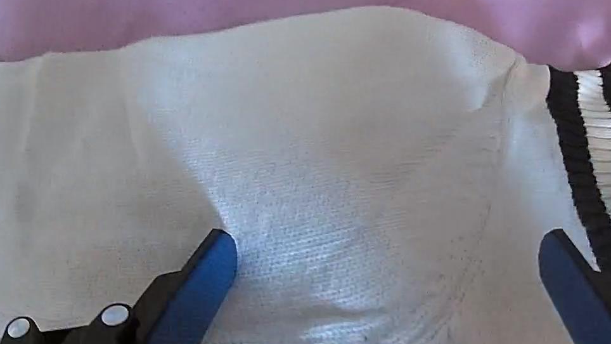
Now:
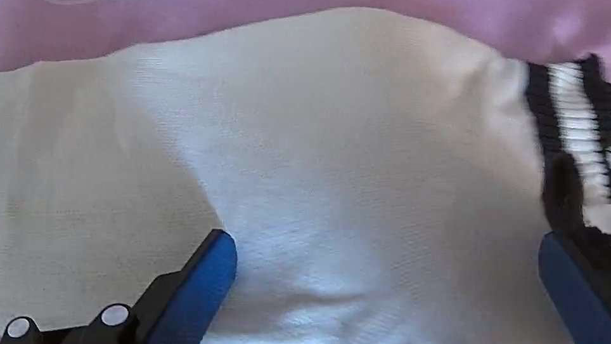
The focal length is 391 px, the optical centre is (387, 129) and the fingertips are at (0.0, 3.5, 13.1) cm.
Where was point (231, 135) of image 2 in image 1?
[244, 135]
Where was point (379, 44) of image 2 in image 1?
[401, 44]
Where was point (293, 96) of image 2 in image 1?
[311, 96]
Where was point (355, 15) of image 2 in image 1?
[377, 14]
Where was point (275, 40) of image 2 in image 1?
[294, 37]
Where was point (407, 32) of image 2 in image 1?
[430, 32]
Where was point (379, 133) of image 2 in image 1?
[399, 138]
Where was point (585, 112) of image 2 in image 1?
[605, 120]
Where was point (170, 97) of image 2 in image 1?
[184, 93]
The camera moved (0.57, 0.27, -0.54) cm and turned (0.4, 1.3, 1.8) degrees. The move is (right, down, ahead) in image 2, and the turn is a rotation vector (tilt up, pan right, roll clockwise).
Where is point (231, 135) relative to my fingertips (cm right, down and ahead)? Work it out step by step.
Same point in image 1: (244, 135)
Lens distortion: small
With the camera's turn undone = (244, 135) rotated by (-0.4, -1.3, -1.8) degrees = (234, 142)
Disparity in y = 142 - 135 = 7 px, too small to triangulate
Depth ≈ 13.7 cm
Right of the camera ≈ -5.8 cm
Down from the camera ≈ 0.2 cm
From the fingertips = (right, down, depth) - fingertips = (-5.8, 0.2, 13.7) - (0.0, 3.5, 13.1) = (-5.8, -3.3, 0.6) cm
Between the fingers? no
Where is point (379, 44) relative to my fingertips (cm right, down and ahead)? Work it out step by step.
Same point in image 1: (401, 44)
Lens distortion: too large to triangulate
Depth ≈ 17.4 cm
Right of the camera = (x - centre x) × depth / focal length = (379 - 387) × 17.4 / 391 = -0.4 cm
Down from the camera = (y - centre y) × depth / focal length = (44 - 129) × 17.4 / 391 = -3.8 cm
From the fingertips = (right, down, depth) - fingertips = (-0.4, -3.8, 17.4) - (0.0, 3.5, 13.1) = (-0.4, -7.3, 4.3) cm
Between the fingers? no
